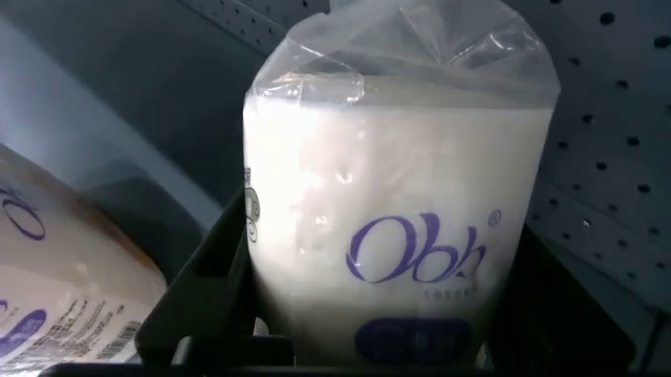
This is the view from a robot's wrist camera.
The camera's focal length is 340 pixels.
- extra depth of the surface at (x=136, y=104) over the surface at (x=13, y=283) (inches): 9.4
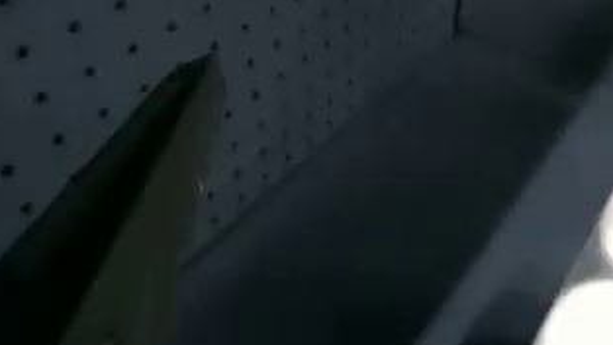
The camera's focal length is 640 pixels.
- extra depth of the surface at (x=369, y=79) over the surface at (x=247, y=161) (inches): 3.0
